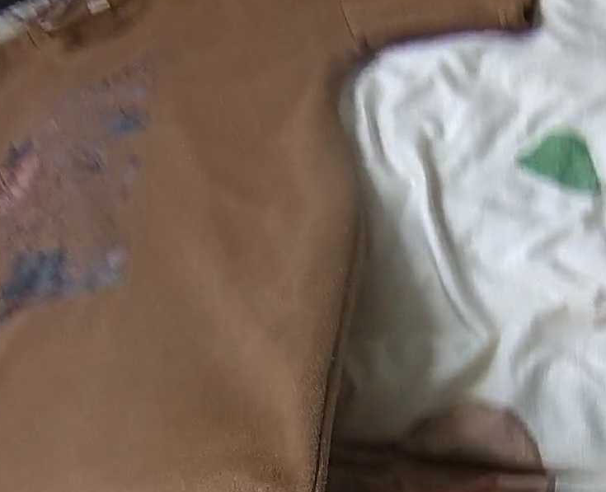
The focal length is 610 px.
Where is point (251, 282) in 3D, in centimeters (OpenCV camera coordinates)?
(-3.0, 2.1, 36.0)

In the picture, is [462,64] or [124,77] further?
[124,77]

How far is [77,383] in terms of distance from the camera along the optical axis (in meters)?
0.375

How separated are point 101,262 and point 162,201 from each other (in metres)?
0.062

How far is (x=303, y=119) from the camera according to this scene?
0.421 m

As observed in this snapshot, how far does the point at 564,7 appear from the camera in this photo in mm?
410

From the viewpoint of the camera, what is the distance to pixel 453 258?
33.3 centimetres

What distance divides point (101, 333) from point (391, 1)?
1.097ft

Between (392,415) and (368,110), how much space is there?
8.64 inches

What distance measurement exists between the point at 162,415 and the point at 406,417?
5.53 inches

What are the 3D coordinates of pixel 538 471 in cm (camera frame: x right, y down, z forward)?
(10.5, 9.7, 24.6)

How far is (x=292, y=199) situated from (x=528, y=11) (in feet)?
0.751

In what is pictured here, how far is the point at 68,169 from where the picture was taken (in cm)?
51.1

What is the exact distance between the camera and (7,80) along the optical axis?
657 mm

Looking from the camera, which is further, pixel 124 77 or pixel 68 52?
pixel 68 52

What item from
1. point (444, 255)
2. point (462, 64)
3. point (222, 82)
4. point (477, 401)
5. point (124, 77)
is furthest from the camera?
point (124, 77)

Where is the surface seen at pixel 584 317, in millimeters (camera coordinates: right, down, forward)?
(137, 30, 277)

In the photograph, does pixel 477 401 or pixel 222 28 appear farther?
pixel 222 28

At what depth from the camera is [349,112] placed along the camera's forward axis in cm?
42.0

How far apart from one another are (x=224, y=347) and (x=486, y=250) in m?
0.155

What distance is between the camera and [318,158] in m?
0.395

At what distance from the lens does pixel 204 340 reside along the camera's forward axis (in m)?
0.351

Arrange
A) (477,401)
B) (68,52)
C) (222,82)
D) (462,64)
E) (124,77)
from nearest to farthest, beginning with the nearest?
(477,401), (462,64), (222,82), (124,77), (68,52)
